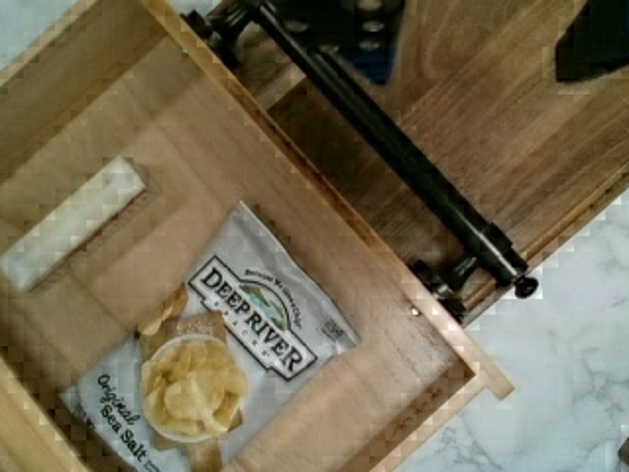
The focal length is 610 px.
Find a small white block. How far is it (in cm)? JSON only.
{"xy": [71, 223], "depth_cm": 42.5}
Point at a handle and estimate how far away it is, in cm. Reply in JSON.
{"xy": [392, 148], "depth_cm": 38.6}
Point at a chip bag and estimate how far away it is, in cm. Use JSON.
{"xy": [215, 362], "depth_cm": 40.4}
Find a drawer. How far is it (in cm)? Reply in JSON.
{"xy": [343, 295], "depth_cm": 43.7}
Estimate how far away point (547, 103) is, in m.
0.449
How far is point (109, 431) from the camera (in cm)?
40.4
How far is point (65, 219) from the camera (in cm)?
42.6
